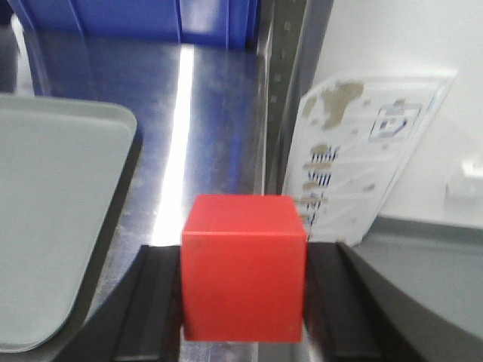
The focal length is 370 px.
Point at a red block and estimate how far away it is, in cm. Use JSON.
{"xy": [244, 248], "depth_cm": 9.8}
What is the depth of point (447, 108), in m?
0.819
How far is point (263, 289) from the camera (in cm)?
10.1
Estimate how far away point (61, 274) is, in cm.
28.4
